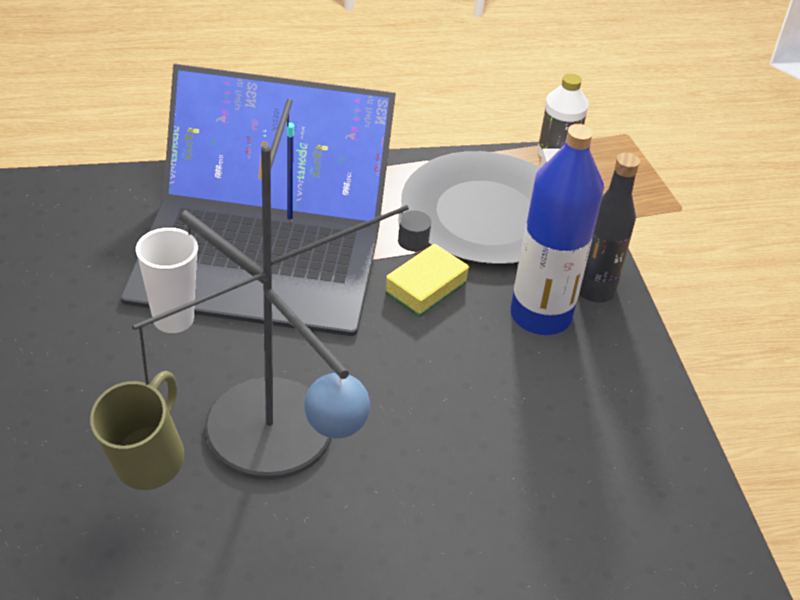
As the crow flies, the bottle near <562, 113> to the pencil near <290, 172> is 0.65 m.
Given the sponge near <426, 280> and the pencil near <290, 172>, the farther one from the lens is the sponge.
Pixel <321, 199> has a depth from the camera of 1.72 m.
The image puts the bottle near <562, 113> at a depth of 1.82 m.
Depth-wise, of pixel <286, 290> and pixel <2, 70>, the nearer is pixel <286, 290>.
